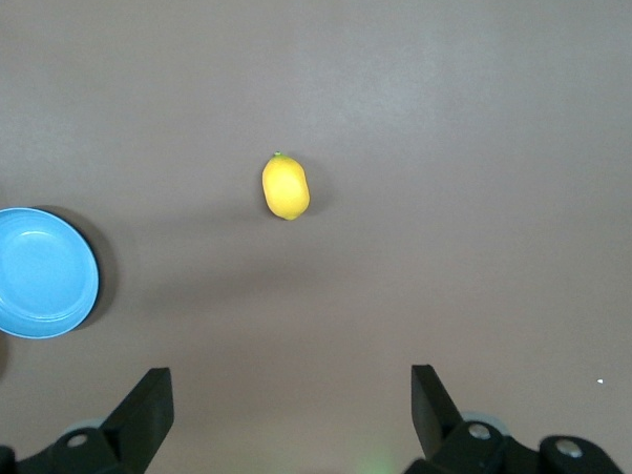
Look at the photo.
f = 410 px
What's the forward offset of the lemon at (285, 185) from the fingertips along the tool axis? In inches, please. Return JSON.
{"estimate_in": 15}
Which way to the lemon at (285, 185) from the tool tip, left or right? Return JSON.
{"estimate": "left"}
